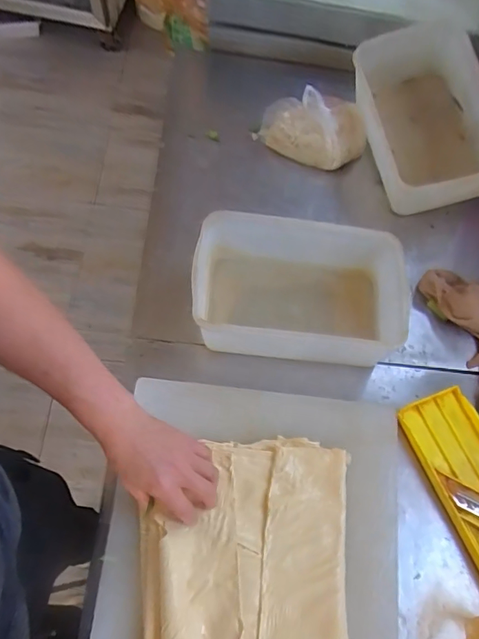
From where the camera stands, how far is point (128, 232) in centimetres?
177.4

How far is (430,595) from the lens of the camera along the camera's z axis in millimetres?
502

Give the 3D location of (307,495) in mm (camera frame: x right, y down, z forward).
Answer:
(83, 219, 526)

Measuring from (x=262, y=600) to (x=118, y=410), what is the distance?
260mm

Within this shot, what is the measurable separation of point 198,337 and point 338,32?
622mm

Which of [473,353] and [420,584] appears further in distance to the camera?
[473,353]

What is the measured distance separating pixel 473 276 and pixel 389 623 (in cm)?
54.5

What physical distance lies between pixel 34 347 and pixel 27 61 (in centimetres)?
185.6

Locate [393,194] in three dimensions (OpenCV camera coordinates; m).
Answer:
(0.250, -0.178, 0.801)

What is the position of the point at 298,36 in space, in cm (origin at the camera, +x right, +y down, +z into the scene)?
(11.5, -46.8, 97.4)

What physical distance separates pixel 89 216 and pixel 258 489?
1.437 m

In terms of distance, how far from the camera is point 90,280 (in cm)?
168.9

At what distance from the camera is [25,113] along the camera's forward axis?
191.3 centimetres

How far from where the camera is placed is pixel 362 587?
1.640ft

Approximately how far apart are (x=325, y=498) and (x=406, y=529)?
0.402ft

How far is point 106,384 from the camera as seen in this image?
1.525 feet

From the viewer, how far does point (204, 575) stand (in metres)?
0.472

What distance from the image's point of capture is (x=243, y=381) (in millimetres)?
663

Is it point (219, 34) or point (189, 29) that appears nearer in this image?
point (219, 34)

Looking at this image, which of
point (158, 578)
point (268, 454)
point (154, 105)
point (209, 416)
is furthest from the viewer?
point (154, 105)

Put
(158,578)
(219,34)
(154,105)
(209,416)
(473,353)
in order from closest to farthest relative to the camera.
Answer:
(158,578) → (209,416) → (473,353) → (219,34) → (154,105)

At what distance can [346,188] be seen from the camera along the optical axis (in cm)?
85.7

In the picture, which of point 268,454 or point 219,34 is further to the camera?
point 219,34
